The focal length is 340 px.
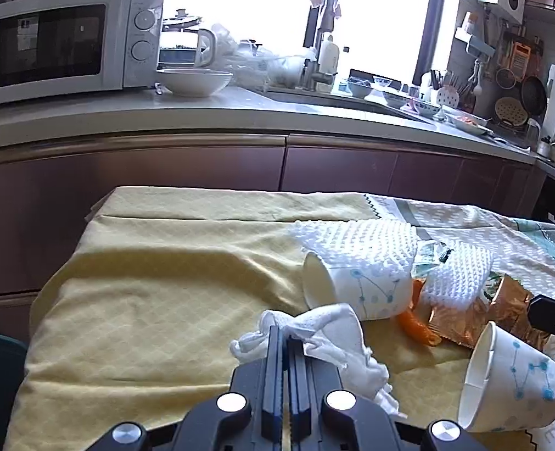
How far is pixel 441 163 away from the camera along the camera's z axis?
3.115 ft

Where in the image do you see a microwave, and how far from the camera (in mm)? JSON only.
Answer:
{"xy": [70, 42], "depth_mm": 552}

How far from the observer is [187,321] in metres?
0.24

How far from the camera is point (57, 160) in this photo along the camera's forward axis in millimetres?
499

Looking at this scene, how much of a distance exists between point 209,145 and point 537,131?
6.219 ft

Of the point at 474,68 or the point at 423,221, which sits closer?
the point at 423,221

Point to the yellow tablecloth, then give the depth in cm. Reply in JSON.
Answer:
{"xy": [147, 311], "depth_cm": 24.5}

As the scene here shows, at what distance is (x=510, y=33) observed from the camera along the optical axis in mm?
1455

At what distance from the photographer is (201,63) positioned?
968 millimetres

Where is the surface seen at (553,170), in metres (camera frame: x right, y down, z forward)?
(1.276, -0.284, 1.176)

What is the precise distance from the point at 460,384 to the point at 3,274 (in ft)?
2.58

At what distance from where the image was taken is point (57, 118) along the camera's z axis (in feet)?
1.53

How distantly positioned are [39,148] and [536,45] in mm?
2453

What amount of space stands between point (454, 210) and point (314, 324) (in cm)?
49.3

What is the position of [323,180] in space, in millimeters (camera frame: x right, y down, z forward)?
(105, -105, 777)

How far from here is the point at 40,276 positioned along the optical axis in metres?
0.58

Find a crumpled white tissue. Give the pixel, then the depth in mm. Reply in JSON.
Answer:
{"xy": [334, 341], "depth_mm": 125}

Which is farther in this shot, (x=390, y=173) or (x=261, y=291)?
(x=390, y=173)

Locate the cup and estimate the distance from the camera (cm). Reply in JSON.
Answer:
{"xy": [512, 383], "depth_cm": 15.0}

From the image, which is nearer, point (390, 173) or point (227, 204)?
point (227, 204)

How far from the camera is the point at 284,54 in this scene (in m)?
1.08
